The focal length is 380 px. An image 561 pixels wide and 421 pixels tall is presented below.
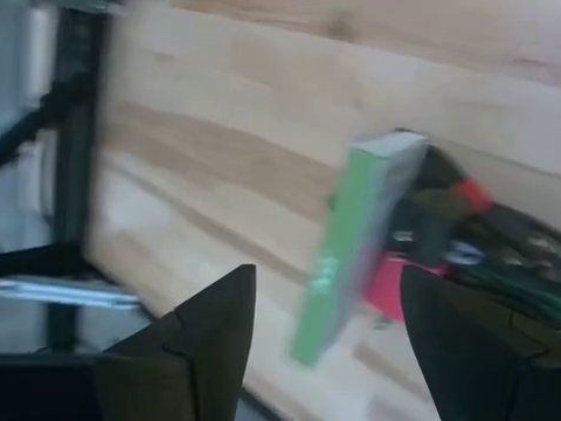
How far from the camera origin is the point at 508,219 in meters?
0.21

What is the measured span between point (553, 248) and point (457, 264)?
0.05 metres

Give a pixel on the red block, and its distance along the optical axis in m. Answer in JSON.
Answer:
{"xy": [389, 283], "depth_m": 0.213}

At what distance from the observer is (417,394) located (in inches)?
10.74

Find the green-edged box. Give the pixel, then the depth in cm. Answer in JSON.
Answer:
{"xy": [357, 253], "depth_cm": 17.0}

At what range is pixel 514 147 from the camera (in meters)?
0.22

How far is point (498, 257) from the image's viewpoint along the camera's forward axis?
8.15 inches

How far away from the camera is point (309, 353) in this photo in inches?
7.43

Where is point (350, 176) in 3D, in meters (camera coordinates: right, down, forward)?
(0.028, -0.014, 0.155)

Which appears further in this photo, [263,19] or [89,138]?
[89,138]

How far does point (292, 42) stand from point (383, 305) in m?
0.21

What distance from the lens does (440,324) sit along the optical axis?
0.269ft

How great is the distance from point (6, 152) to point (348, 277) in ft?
1.31

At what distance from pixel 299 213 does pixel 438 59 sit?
150mm

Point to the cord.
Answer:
(514, 281)

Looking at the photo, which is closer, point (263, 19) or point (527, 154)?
point (527, 154)

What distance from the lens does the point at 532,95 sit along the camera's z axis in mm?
210

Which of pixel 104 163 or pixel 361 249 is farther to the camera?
pixel 104 163

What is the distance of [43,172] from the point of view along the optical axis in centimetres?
53.0

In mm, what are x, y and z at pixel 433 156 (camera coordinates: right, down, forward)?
(90, -32, 222)
